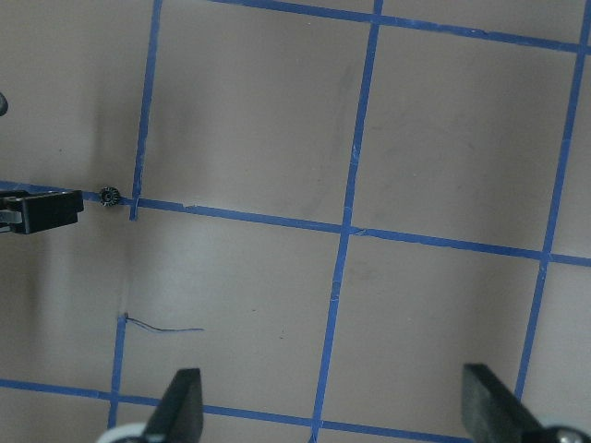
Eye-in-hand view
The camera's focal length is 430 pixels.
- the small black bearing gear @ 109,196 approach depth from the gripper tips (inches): 13.5
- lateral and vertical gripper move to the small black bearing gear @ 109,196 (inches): left 9.1, then up 1.9
